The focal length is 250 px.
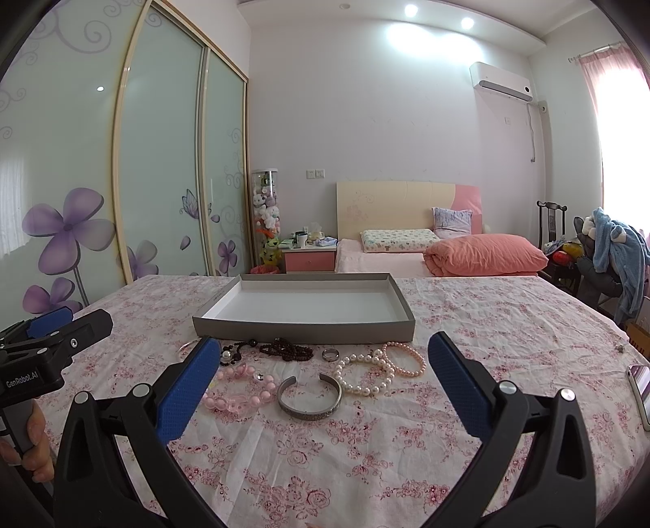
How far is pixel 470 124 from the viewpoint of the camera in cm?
202.0

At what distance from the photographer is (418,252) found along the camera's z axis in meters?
1.90

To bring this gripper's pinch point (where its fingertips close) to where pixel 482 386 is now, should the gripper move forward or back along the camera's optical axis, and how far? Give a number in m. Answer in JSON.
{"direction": "back", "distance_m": 0.068}

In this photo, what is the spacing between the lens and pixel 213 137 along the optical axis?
1.64m

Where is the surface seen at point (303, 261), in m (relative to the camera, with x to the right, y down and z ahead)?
(-0.184, -0.021, 2.178)

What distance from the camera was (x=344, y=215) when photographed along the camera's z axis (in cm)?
232.6

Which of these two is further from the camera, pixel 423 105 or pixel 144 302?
pixel 423 105

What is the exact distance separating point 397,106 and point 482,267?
1.85m

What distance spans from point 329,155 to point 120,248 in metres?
1.98

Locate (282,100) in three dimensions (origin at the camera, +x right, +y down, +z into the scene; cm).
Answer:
(-42.9, -165.6, 213.3)

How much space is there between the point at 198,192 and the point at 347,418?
1.74m

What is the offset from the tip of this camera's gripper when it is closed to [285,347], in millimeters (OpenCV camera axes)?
(-54, 77, 192)

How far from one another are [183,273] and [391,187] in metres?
1.90

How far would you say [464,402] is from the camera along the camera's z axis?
0.07 m

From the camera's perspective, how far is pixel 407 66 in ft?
6.27

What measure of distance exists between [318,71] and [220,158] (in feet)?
4.54

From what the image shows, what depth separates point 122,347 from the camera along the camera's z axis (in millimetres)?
292

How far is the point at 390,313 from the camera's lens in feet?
1.34

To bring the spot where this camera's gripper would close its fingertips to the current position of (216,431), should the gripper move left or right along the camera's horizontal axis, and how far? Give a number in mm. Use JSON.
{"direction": "left", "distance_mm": 104}

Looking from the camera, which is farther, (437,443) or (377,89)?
(377,89)

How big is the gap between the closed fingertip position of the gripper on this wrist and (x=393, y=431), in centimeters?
14.3

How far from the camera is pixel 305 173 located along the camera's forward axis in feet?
7.64

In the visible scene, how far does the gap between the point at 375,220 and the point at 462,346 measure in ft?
6.90

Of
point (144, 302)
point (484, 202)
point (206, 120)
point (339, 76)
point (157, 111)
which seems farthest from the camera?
point (484, 202)

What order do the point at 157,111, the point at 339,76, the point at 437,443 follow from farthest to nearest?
1. the point at 339,76
2. the point at 157,111
3. the point at 437,443

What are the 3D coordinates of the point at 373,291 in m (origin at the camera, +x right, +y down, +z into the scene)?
(0.100, 0.057, 0.499)

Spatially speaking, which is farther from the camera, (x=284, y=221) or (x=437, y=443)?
(x=284, y=221)
